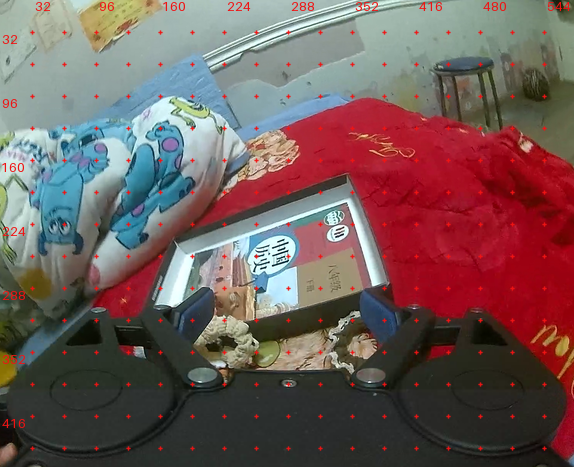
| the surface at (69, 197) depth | 18.2 inches |
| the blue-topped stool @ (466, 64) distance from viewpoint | 35.6 inches |
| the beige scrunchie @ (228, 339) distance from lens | 10.8 inches |
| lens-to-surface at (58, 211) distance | 17.7 inches |
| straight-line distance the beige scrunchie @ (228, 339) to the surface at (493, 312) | 10.0 inches |
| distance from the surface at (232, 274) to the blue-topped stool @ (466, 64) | 50.2 inches |
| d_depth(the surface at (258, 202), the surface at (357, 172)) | 3.2 inches |
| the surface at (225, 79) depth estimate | 44.4 inches |
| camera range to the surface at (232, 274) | 15.8 inches |
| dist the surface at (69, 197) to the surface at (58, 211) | 1.6 inches |
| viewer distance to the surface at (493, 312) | 7.8 inches |
